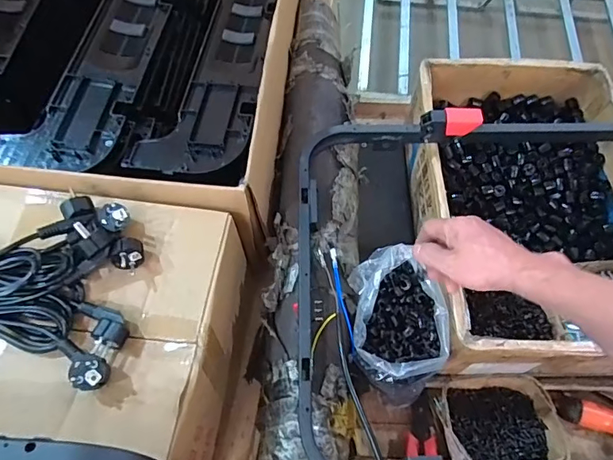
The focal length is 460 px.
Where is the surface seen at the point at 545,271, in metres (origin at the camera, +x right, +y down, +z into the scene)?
(0.241, 0.042, 0.450)

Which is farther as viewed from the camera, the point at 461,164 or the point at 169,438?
the point at 461,164

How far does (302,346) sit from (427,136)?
36.6cm

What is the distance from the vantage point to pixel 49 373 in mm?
514

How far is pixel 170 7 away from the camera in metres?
0.775

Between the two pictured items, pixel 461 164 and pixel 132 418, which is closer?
pixel 132 418

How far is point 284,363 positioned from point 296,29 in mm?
610

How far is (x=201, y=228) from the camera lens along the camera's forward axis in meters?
0.580

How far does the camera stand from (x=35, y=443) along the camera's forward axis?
0.383 meters

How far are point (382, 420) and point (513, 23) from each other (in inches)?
77.18

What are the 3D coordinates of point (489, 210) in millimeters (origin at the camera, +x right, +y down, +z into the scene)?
(337, -36, 829)

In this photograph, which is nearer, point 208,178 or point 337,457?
point 337,457

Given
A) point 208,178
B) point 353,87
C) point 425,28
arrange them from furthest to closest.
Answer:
point 425,28, point 353,87, point 208,178

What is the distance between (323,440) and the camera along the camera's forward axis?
20.84 inches

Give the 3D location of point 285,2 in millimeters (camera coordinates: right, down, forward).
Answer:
(-35, -390, 788)

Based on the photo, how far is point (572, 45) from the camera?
208.1cm

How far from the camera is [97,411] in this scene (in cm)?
49.2

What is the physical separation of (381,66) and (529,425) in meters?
1.794

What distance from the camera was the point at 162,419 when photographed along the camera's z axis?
480 millimetres

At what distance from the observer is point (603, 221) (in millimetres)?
796

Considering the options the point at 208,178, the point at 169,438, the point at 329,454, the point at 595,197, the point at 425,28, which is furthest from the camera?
the point at 425,28

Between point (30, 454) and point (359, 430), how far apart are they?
48.6cm

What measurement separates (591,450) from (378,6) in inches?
82.90
